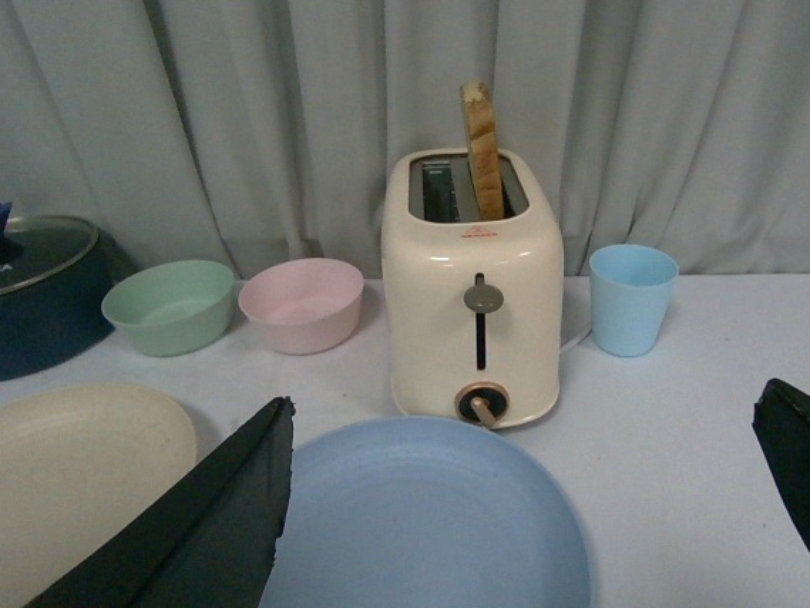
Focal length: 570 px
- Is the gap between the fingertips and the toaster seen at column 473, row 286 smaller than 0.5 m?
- yes
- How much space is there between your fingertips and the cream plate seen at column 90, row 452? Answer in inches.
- about 17.5 in
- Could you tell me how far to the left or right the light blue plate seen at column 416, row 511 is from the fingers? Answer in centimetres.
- left 3.5 cm
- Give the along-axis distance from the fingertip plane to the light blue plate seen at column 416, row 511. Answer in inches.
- about 6.6 in
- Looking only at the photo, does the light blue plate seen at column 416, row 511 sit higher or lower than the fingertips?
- lower
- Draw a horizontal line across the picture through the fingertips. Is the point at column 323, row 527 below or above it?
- below
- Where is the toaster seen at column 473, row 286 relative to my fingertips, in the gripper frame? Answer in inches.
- right 0.1 in, down 4.6 in and forward 9.1 in
